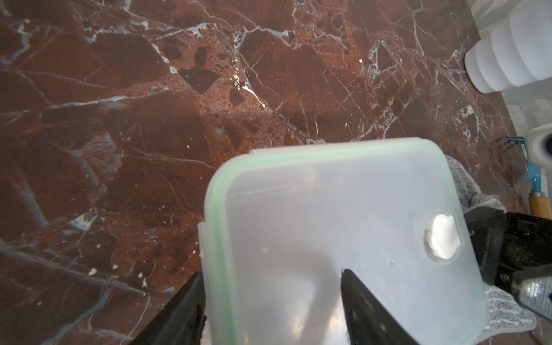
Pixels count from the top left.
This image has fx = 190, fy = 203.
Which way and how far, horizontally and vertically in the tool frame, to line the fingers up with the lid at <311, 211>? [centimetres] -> 2.0 to the right, then 2.4 up
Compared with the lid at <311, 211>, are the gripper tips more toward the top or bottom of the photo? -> bottom
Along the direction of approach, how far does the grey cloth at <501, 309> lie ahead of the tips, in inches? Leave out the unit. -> 3.7
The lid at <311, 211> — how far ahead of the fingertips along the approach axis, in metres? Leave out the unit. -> 0.020
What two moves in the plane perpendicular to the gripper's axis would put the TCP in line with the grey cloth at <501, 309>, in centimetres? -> 31.3 to the right, then 19.0 down
